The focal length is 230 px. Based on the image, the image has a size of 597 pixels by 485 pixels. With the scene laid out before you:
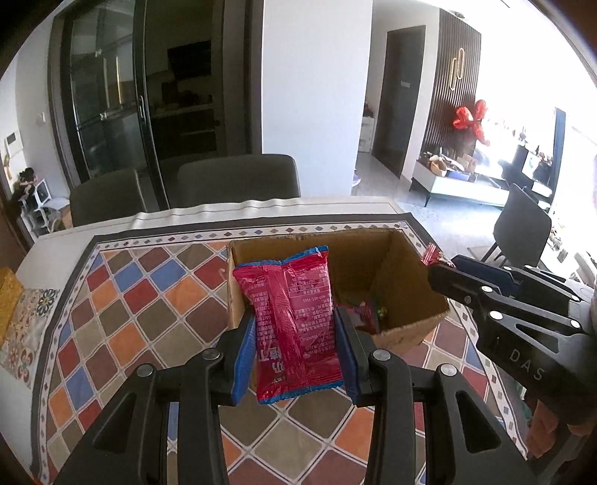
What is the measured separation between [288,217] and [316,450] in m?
0.505

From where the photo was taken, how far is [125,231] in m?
0.522

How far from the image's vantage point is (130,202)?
0.644 metres

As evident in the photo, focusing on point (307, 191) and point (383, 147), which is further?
point (383, 147)

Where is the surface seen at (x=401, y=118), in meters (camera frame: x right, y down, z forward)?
(1.420, -1.823, 2.453)

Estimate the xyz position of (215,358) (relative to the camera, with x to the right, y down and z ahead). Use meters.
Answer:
(-0.029, 0.038, 0.074)

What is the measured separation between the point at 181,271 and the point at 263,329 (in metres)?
0.384

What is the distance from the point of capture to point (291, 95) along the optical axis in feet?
3.385

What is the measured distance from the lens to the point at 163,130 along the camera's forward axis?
2.516 meters

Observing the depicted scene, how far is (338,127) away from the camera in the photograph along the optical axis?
1.197 m

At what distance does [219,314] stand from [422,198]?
2.567m

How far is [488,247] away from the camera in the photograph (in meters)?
1.707

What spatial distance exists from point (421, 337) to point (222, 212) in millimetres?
540

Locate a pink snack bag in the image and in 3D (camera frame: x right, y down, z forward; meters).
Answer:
(295, 325), at (0.000, 0.036, 0.111)

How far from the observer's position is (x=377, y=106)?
2733 millimetres

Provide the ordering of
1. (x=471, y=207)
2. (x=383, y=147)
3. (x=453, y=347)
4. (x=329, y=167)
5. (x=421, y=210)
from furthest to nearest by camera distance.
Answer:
(x=383, y=147) > (x=471, y=207) > (x=421, y=210) > (x=329, y=167) > (x=453, y=347)

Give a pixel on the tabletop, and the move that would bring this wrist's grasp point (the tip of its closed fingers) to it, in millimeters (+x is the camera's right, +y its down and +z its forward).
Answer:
(157, 310), offset (-253, 69, 226)

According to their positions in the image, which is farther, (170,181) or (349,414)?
(170,181)

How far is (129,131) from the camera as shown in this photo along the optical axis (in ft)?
3.456
